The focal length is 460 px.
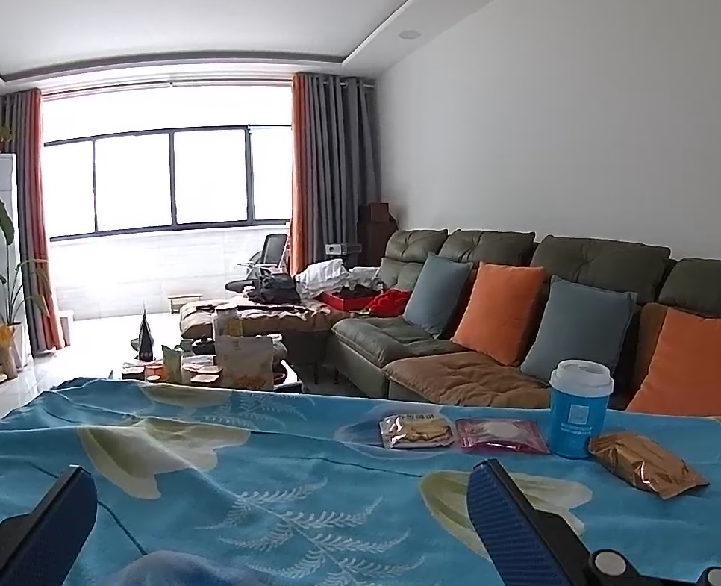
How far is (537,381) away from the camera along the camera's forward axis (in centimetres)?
148.5

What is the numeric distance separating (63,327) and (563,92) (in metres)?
3.963

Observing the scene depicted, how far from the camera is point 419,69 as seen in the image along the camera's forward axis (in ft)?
10.339

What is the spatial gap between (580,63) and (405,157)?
5.917 feet

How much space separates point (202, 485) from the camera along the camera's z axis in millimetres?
285

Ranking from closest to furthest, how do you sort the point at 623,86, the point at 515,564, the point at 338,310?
the point at 515,564 → the point at 623,86 → the point at 338,310

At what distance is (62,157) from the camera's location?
3.522 metres

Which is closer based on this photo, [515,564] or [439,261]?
[515,564]

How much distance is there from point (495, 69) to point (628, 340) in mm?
1782

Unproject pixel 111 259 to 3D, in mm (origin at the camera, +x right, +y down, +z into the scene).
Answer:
(-2316, -363, 3861)

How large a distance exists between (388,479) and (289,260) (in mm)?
3674

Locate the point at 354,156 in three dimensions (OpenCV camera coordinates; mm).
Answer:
(-21, -1166, 3811)

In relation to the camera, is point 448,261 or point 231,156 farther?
point 231,156

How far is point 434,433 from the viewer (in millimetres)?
371

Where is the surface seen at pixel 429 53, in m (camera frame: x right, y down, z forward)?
(0.565, -1.749, 3.016)

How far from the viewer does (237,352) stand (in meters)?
1.161

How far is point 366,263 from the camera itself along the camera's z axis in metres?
3.603

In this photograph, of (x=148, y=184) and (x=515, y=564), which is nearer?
(x=515, y=564)

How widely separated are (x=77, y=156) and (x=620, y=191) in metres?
4.242

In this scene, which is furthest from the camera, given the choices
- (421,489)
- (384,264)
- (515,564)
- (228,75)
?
(228,75)

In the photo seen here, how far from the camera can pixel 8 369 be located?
8.180 ft

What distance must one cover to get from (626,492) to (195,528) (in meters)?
0.309

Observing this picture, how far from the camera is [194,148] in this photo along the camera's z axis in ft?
12.965
